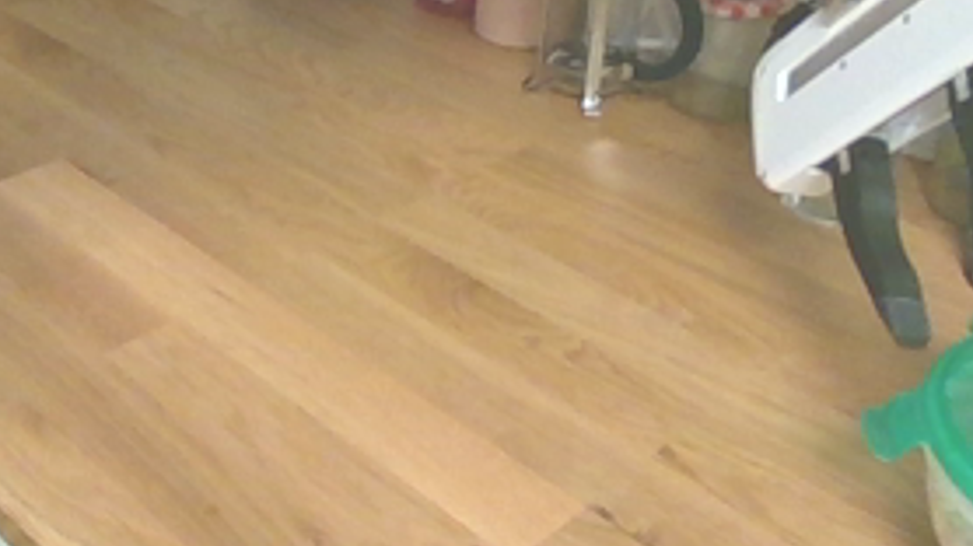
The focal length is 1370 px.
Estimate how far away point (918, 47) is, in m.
0.599
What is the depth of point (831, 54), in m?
0.661
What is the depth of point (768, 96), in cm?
70.1
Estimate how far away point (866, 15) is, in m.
0.640
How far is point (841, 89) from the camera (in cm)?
64.6
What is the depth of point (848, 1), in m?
0.644
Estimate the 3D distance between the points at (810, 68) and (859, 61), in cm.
4.0
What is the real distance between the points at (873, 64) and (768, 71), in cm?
8.1
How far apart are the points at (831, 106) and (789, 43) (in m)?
0.052
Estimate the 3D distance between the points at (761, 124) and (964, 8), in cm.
14.3
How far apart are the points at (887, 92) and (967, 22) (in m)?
0.053
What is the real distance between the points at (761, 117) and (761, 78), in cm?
2.1
